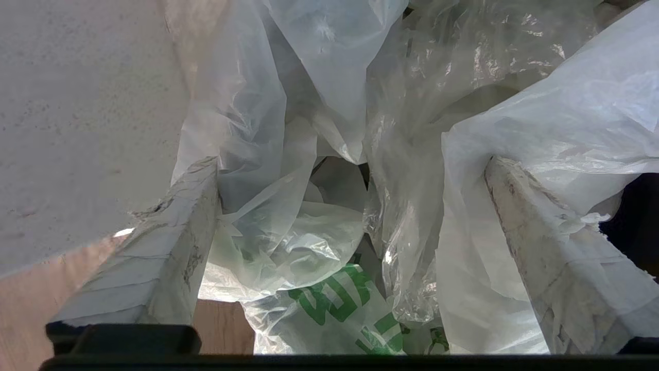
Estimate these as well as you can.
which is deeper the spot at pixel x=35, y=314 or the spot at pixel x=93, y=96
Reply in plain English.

Looks like the spot at pixel x=35, y=314.

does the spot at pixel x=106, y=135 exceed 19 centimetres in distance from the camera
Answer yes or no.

Yes.

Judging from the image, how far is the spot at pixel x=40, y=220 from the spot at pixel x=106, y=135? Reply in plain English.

roughly 10.4 centimetres

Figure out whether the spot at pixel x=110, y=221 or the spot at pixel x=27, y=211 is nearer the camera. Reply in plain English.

The spot at pixel x=27, y=211 is nearer.

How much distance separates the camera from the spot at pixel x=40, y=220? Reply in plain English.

25.8 centimetres, roughly.

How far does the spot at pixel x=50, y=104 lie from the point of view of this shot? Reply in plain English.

28.7 centimetres.

